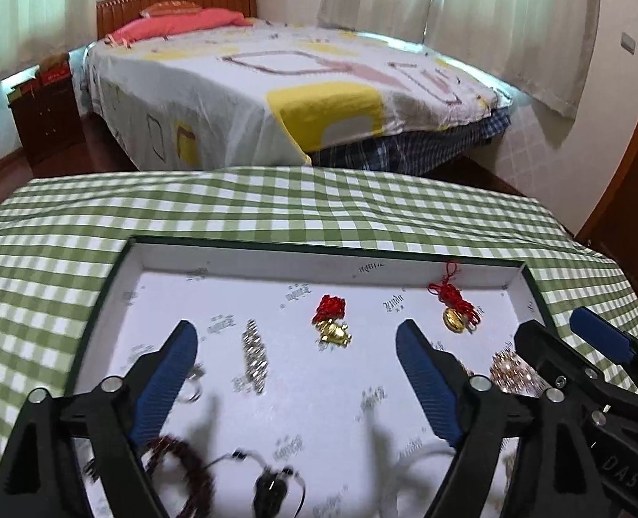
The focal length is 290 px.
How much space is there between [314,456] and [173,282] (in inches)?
6.04

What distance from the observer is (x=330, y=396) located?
0.531 feet

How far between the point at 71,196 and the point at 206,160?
0.753ft

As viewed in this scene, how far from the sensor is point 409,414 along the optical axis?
0.158 metres

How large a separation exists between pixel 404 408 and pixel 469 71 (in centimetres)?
163.2

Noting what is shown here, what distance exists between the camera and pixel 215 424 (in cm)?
13.9

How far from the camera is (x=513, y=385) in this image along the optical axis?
6.38 inches

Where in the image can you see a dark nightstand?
(46,119)

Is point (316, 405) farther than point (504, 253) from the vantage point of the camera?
No

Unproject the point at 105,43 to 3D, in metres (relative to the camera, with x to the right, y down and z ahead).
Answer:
(-1.308, -1.347, 1.050)

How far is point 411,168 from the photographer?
65.4 cm

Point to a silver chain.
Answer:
(254, 355)

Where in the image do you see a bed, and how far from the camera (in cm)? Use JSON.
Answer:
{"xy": [298, 86], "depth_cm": 35.4}

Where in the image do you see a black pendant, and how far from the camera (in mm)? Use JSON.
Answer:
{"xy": [272, 491], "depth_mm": 110}

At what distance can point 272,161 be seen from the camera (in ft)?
1.114

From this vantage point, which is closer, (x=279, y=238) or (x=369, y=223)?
(x=279, y=238)

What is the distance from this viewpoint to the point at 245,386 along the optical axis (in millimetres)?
158

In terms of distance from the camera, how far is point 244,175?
0.312 m

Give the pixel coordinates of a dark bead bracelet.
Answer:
(185, 477)

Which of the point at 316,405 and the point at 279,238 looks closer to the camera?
the point at 316,405

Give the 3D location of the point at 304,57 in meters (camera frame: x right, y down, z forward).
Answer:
(-0.024, -0.447, 0.535)

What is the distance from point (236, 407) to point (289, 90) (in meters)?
0.359

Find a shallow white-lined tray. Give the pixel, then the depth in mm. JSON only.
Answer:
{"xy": [251, 255], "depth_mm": 195}
